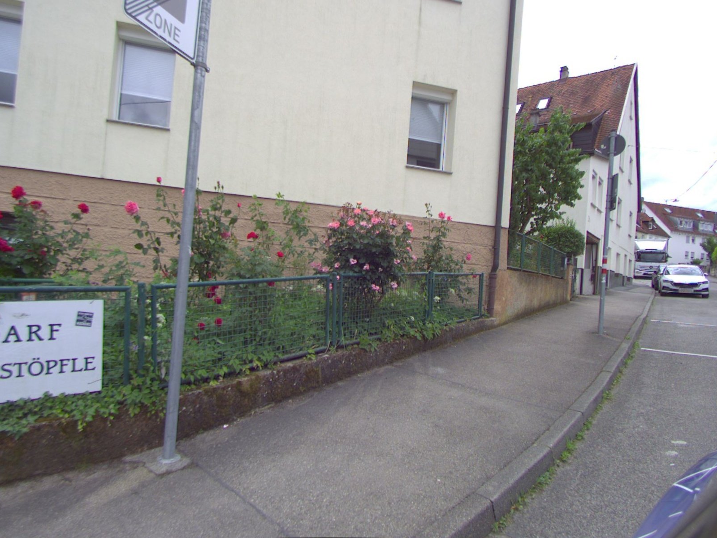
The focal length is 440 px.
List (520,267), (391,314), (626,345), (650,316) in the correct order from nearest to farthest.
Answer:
(391,314) → (626,345) → (520,267) → (650,316)

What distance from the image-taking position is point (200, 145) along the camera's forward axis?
120 inches

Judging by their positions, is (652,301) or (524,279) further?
(652,301)

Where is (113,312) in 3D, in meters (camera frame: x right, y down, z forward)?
(-2.01, 0.34, 3.53)

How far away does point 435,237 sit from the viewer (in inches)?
271

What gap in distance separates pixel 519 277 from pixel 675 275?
1696 cm

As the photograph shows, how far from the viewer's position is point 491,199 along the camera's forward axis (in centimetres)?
836

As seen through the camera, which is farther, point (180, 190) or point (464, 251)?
point (464, 251)

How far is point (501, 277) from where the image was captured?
8439mm

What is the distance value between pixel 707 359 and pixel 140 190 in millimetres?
9047

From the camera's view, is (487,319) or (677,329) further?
(677,329)

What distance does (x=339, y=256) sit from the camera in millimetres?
5223

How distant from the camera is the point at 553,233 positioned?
17782 millimetres

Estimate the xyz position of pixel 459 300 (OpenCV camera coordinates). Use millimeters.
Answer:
(1795, 538, 8085)

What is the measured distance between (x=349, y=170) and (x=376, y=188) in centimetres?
57

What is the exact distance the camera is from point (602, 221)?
21201 millimetres

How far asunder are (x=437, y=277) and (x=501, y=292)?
8.61ft

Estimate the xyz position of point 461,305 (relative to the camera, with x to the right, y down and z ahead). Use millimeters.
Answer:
(1727, 600, 7641)

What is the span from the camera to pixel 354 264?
505 cm

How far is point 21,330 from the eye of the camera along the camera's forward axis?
8.73 ft

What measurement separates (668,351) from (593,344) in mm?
1537

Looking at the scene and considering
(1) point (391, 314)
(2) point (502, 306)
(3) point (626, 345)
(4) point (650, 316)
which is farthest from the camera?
(4) point (650, 316)

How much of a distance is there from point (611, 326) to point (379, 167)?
5.65 m
